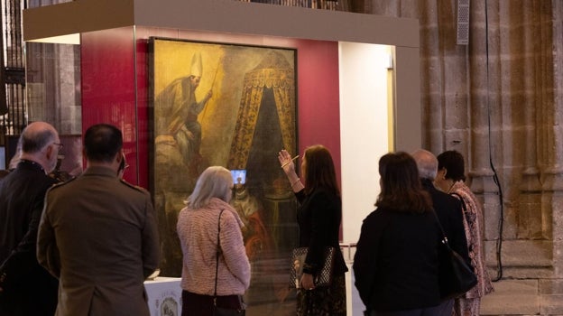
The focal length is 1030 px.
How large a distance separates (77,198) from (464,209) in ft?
9.41

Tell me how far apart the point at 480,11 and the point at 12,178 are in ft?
21.3

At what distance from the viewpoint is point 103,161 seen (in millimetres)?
4078

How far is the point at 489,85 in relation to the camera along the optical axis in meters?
10.1

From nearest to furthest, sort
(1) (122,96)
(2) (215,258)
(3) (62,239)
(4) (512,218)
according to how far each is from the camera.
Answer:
(3) (62,239), (2) (215,258), (1) (122,96), (4) (512,218)

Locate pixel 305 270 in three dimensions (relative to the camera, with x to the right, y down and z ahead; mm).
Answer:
(135, 636, 5828)

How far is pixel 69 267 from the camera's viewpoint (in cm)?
402

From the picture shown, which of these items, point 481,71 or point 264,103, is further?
point 481,71

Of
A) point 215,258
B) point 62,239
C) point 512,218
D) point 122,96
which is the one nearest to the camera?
point 62,239

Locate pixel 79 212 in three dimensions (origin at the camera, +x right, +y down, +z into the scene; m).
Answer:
(-0.79, 0.21, 4.01)

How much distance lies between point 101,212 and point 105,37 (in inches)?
99.3

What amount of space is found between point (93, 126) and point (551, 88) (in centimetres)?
663

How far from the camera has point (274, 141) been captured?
6.85 meters

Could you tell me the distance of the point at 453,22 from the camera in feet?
32.9

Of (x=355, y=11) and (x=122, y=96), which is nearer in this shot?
(x=122, y=96)

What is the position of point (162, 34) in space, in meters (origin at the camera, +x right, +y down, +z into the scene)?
(-0.72, -0.75, 6.29)

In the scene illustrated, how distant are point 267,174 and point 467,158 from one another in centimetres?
377

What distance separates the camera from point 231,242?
5.11m

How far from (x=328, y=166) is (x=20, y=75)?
1108cm

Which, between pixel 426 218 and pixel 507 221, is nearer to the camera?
pixel 426 218

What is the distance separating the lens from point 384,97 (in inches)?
295

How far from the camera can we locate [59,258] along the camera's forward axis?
13.5ft

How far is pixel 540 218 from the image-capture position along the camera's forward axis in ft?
32.4
